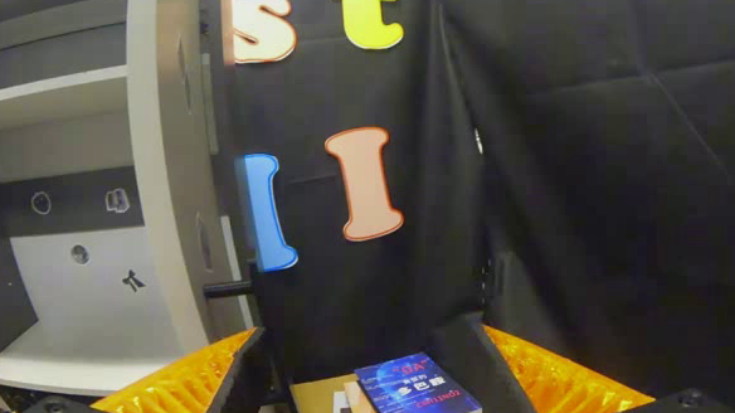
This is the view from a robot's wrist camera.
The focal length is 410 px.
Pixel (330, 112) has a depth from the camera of one hundred centimetres.
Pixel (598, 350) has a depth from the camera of seventy-four centimetres.
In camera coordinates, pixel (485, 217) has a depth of one hundred eight centimetres.
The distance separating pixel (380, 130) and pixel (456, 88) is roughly twenty-five centimetres.
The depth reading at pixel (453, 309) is one hundred ten centimetres.
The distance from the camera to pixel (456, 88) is one hundred five centimetres.
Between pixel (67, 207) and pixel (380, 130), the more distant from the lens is pixel (380, 130).
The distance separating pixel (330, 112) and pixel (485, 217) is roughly fifty-two centimetres.
